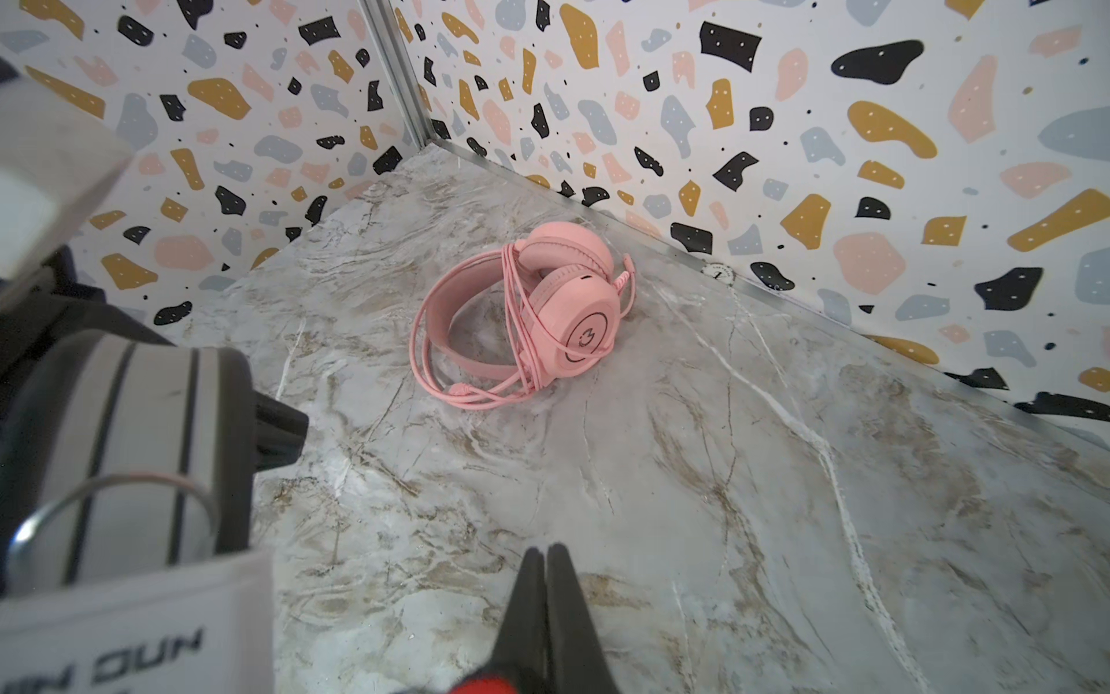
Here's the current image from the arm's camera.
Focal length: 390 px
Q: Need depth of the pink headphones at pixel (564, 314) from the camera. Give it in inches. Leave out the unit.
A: 13.1
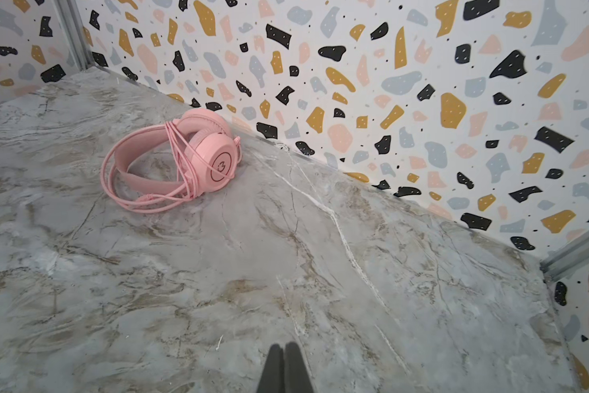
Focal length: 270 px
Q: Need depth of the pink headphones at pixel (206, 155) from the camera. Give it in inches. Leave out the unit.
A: 16.8
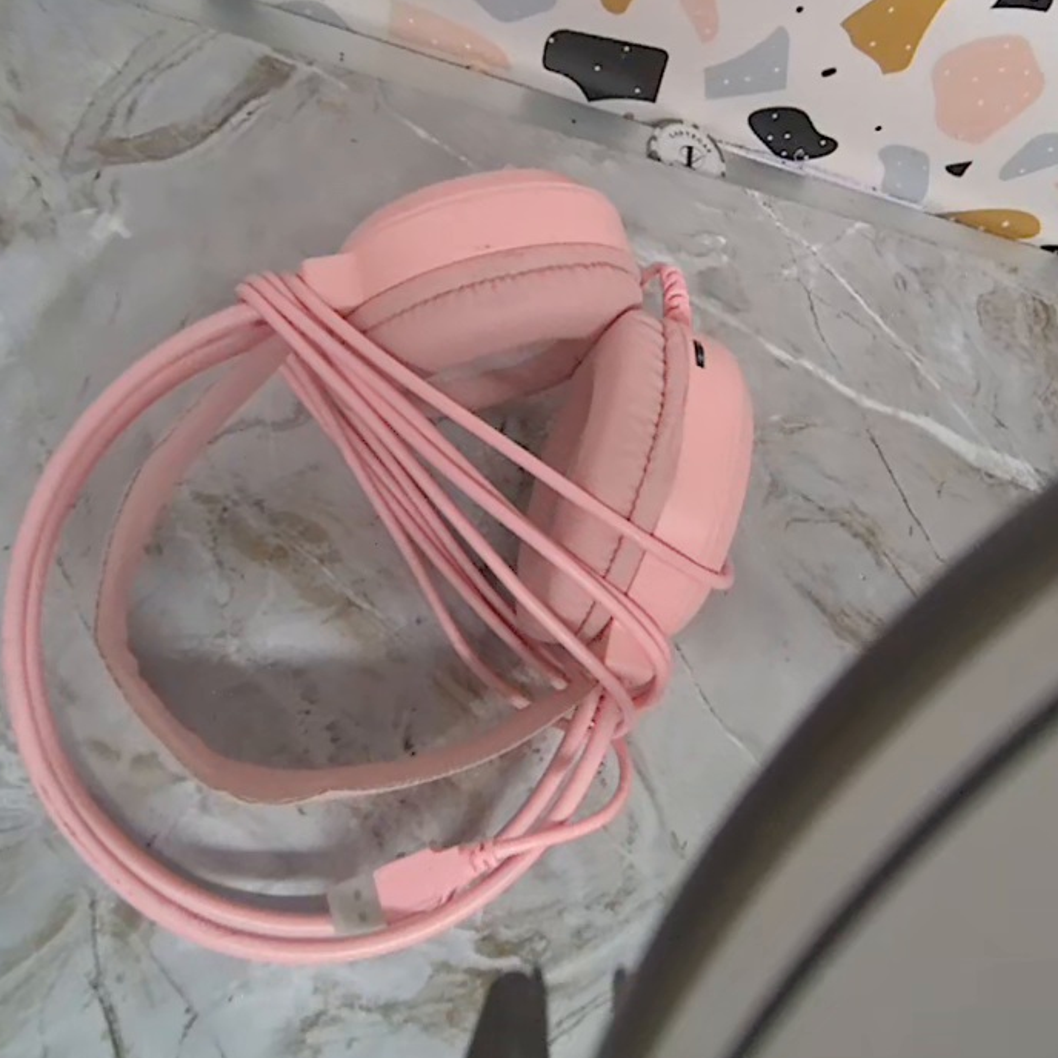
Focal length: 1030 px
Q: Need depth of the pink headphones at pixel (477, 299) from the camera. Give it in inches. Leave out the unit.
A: 11.4
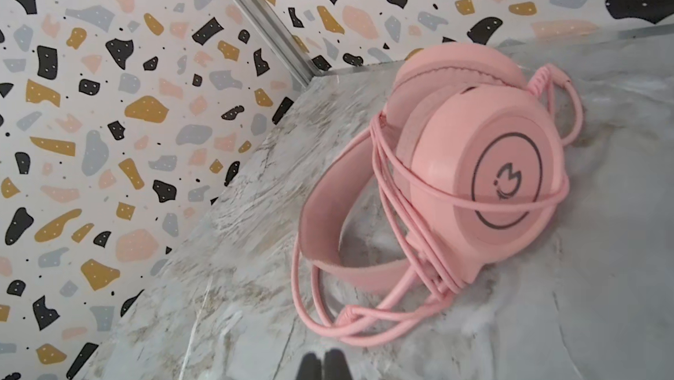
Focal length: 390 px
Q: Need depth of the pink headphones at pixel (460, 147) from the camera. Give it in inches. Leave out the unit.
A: 8.0
